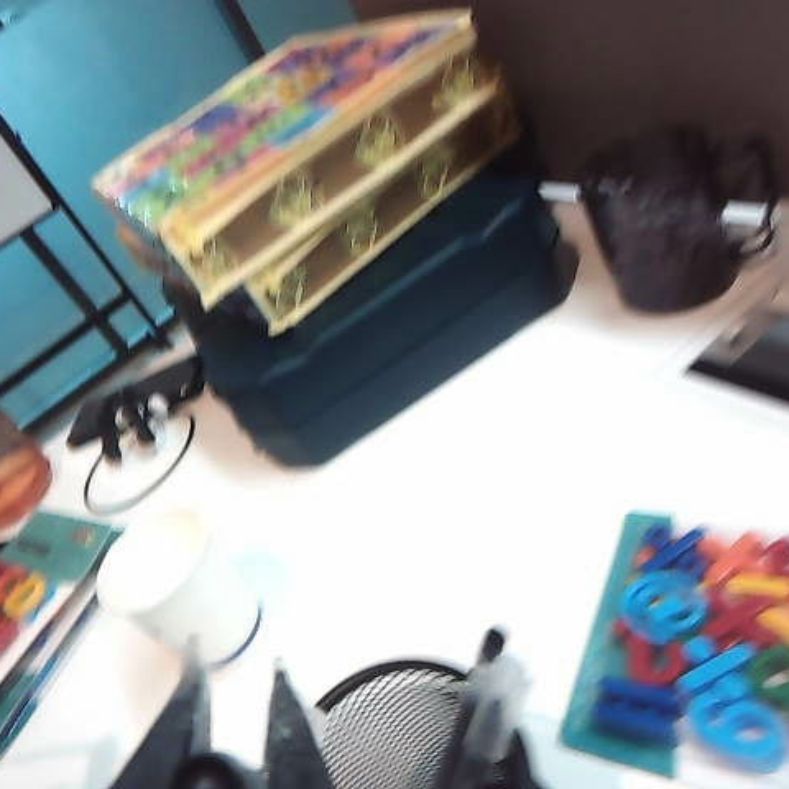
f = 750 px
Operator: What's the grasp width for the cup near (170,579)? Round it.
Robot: 0.06 metres.
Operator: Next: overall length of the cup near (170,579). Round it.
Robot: 0.10 metres.
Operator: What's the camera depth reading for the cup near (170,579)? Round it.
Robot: 0.40 metres.
